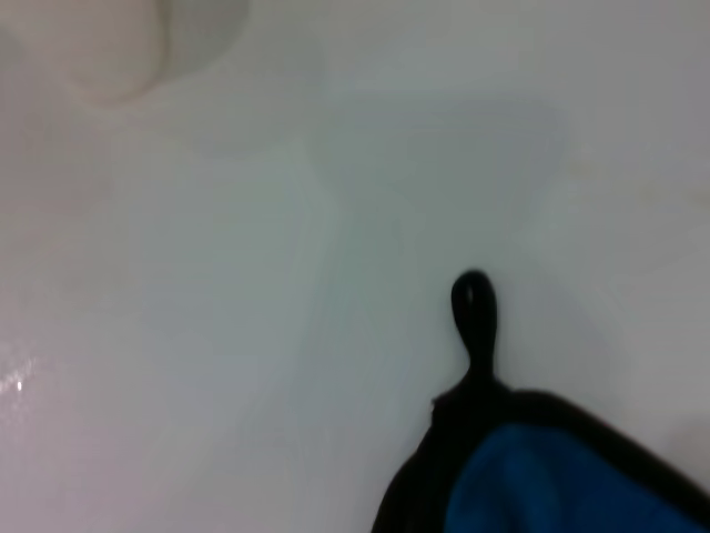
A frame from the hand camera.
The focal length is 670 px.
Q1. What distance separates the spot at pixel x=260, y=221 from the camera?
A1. Around 26.9 cm.

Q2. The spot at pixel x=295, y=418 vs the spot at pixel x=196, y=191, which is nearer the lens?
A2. The spot at pixel x=295, y=418.

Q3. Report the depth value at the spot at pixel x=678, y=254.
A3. Around 24.0 cm.

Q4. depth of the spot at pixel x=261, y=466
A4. Around 23.1 cm.

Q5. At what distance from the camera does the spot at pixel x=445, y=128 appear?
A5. Around 27.6 cm.

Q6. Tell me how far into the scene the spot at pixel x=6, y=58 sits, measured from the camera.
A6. Around 31.4 cm.

